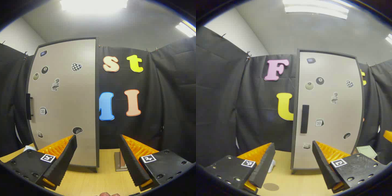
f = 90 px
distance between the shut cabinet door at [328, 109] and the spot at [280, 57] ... 104.3 centimetres
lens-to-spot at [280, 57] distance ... 107.9 centimetres
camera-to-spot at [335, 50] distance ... 197.2 centimetres
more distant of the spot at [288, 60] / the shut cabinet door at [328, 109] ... The spot at [288, 60]
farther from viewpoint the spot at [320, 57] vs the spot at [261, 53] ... The spot at [261, 53]
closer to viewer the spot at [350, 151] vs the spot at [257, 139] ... The spot at [350, 151]
